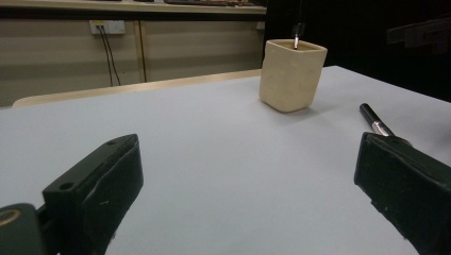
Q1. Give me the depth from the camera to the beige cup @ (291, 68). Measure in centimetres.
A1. 35.9

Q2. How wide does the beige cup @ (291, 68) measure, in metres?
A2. 0.095

